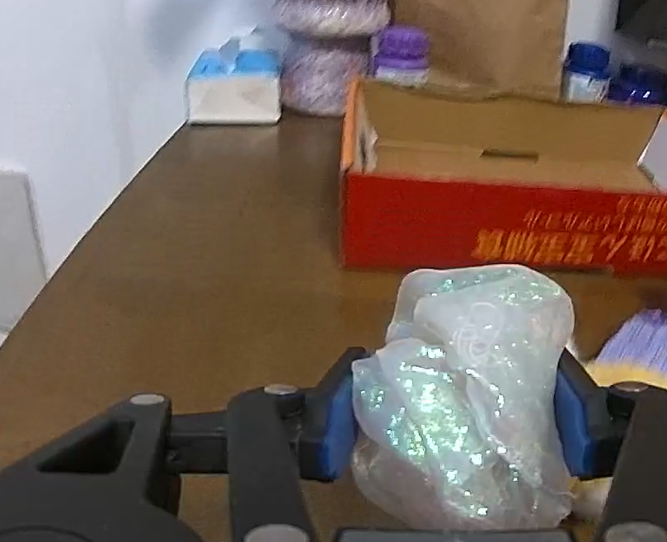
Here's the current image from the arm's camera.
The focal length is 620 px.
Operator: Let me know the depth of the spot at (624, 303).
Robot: roughly 372 millimeters
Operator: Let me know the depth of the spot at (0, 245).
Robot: roughly 960 millimeters
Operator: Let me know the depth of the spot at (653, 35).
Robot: roughly 575 millimeters
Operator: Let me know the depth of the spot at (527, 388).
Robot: roughly 117 millimeters
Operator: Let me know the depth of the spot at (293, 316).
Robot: roughly 362 millimeters
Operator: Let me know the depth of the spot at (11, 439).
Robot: roughly 267 millimeters
